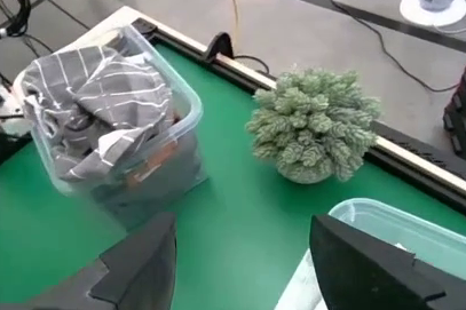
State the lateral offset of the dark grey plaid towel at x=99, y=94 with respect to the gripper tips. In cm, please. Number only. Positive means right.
-13.8

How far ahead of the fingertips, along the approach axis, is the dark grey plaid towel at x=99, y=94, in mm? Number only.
332

